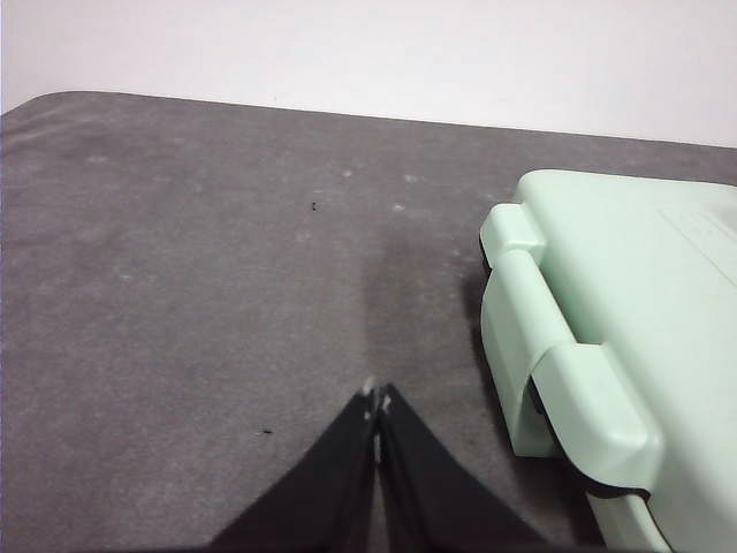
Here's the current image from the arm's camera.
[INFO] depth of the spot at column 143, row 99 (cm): 66.2
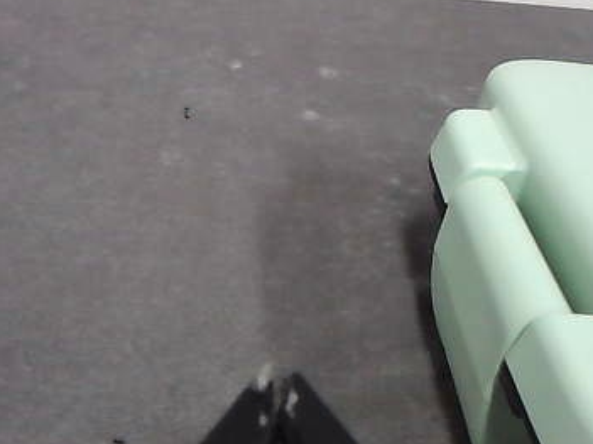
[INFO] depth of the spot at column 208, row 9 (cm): 61.2
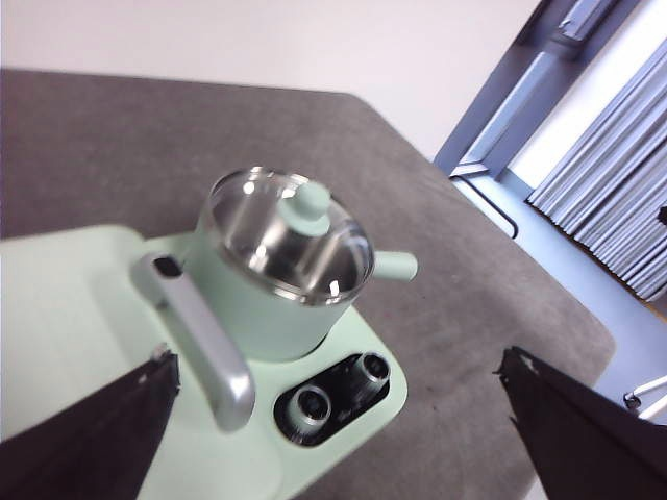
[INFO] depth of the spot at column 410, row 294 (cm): 67.5
